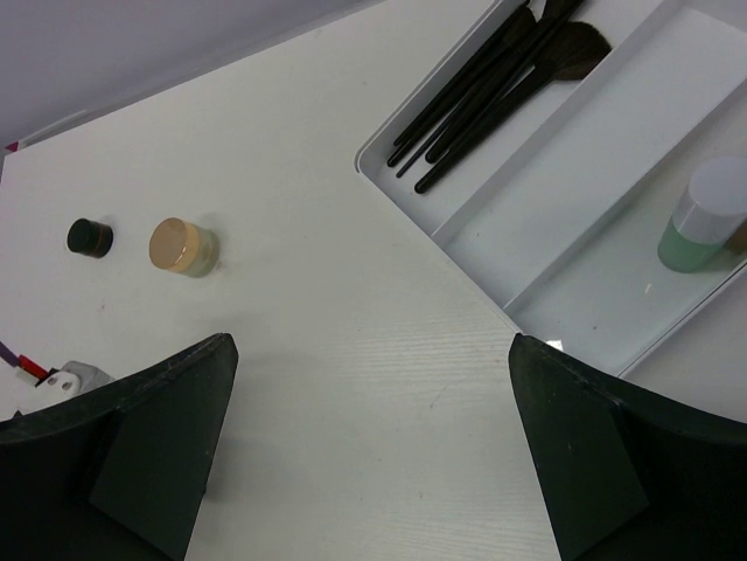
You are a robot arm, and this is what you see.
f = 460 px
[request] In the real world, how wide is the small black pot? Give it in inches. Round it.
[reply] 2 in
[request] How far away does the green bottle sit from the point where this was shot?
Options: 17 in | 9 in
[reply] 9 in
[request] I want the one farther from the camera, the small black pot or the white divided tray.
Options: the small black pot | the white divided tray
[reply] the small black pot
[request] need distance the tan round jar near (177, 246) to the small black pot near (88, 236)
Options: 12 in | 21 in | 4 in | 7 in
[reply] 7 in
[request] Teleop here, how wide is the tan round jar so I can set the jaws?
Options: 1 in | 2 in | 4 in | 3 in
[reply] 3 in
